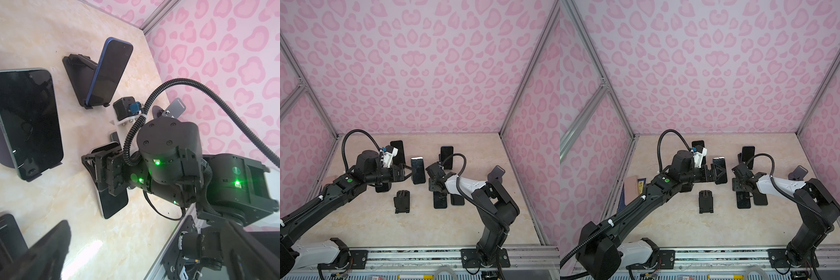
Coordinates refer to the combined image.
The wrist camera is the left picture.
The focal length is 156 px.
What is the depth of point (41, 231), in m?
0.252
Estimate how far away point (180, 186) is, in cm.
20.5
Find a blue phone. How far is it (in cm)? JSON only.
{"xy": [109, 73], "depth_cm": 32.8}
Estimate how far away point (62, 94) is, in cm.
34.1
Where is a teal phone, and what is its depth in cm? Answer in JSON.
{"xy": [24, 121], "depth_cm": 20.7}
